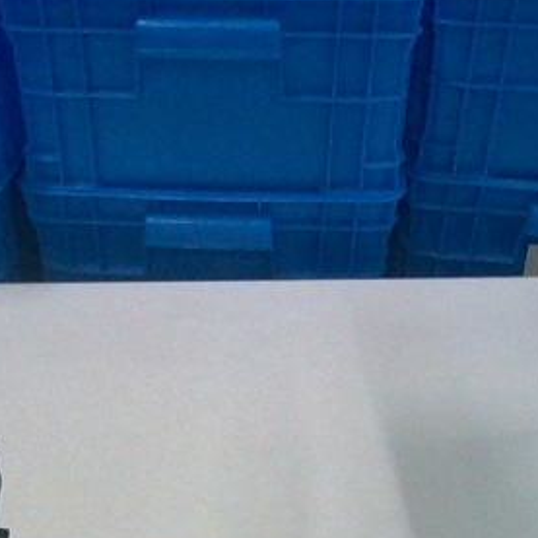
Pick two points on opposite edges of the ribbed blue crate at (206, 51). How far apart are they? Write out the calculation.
Physical size ≈ 28.8 cm
Edges: (15, 47), (409, 57)
Size in the image = √((409 − 15)² + (57 − 47)²) = 394 px
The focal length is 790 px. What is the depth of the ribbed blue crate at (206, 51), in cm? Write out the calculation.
Distance from the camera = focal length × physical size ÷ size in the image = 790 × 28.8 ÷ 394 = 57.7 cm
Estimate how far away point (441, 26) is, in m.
0.601
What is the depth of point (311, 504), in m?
0.420
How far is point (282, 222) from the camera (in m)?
0.640
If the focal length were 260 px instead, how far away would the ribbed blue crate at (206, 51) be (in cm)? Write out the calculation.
Distance from the camera = focal length × physical size ÷ size in the image = 260 × 28.8 ÷ 394 = 19.0 cm
